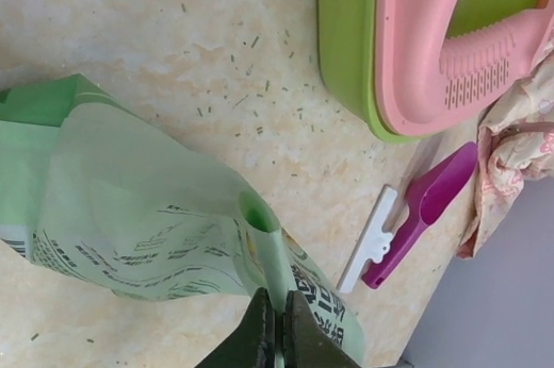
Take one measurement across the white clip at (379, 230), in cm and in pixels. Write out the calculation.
Physical size ≈ 15.1 cm
Endpoints: (351, 292), (398, 191)
Size in the image = √((398 - 351)² + (292 - 191)²) = 111 px
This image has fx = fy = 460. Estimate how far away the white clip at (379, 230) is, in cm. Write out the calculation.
Distance from the camera = focal length · physical size / size in the image = 460 · 15.1 / 111 = 62.6 cm
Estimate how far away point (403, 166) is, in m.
0.593
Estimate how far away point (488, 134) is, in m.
0.708
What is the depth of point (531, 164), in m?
0.772
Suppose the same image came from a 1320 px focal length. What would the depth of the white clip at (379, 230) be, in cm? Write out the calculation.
Distance from the camera = focal length · physical size / size in the image = 1320 · 15.1 / 111 = 179.6 cm
